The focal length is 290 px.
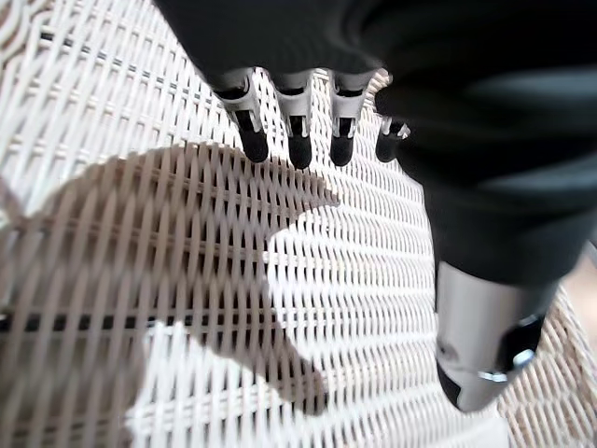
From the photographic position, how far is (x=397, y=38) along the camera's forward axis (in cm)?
5.0

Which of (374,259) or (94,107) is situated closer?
(94,107)

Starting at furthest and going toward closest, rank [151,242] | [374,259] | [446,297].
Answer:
[374,259] > [151,242] > [446,297]

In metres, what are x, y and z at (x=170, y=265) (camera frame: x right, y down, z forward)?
(-0.053, 0.010, 0.114)

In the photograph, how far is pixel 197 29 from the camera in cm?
6.7

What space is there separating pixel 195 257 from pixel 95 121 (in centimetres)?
6.6

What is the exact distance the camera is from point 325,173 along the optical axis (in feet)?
0.648

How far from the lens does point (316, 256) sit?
16.7 cm

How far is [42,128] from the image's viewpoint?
104 mm

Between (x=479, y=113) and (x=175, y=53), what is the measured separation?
164 millimetres

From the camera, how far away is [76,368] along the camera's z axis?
0.289 ft

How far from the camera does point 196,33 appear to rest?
6.8cm

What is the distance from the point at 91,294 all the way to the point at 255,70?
166mm

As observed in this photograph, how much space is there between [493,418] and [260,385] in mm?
183

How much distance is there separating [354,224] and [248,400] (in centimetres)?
12.4

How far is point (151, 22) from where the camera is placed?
0.496ft

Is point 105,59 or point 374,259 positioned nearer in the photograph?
point 105,59

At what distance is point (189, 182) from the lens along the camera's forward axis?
133 mm

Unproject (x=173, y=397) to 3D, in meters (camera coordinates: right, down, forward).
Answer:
(-0.045, 0.053, 0.100)

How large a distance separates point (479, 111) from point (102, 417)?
0.122 metres

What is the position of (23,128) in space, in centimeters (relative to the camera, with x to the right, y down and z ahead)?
(-9.8, -3.9, 10.1)

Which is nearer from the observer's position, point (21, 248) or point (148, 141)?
point (21, 248)

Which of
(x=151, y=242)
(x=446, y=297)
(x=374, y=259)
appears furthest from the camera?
(x=374, y=259)
